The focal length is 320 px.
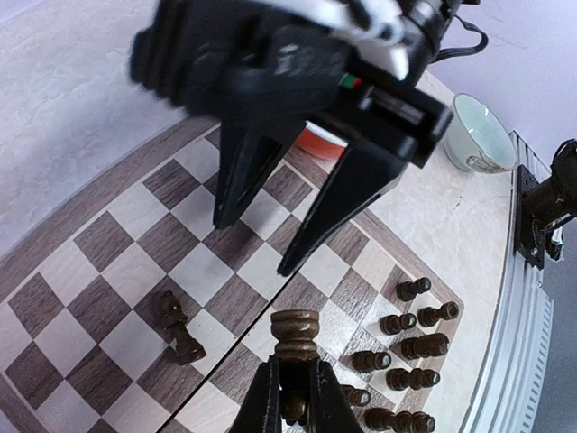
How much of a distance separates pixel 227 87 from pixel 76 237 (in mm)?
170

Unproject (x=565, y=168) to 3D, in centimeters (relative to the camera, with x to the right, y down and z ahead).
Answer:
(37.9, -6.7, 31.9)

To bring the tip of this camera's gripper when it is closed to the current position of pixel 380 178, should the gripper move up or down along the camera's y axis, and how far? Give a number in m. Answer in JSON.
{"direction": "up", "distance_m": 0.065}

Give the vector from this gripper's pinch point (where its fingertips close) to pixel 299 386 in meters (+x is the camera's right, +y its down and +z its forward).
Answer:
(0.002, 0.001, -0.006)

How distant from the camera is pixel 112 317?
159 mm

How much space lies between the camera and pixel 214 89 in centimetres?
5.8

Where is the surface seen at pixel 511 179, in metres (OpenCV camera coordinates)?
(0.366, -0.063, 0.436)

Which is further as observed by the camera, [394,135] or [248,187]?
[248,187]

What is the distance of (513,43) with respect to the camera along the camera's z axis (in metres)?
0.420

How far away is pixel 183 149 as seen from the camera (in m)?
0.224

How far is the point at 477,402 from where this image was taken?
9.41 inches

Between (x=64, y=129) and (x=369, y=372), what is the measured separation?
307 mm

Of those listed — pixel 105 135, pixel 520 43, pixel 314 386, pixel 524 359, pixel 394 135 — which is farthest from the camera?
pixel 520 43

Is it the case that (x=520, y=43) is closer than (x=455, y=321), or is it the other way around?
(x=455, y=321)

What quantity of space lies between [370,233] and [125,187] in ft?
0.609

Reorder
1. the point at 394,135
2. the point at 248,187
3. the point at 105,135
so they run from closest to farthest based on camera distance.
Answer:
the point at 394,135
the point at 248,187
the point at 105,135

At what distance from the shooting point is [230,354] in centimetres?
17.4

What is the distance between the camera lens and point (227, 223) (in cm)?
16.3

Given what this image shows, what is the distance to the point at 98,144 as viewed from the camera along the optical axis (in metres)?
0.227

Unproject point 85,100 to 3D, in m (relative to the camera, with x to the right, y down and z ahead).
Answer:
(-0.189, -0.108, 0.239)

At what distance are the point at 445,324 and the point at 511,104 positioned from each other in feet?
1.695

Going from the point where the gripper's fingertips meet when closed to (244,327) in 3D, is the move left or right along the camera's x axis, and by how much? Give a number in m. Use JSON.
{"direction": "left", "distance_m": 0.028}

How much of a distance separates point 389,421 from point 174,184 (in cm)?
21.2

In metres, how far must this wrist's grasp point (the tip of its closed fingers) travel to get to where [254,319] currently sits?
0.098

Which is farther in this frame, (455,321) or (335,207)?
(455,321)

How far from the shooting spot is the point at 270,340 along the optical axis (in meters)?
0.185

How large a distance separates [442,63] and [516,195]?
0.977 ft
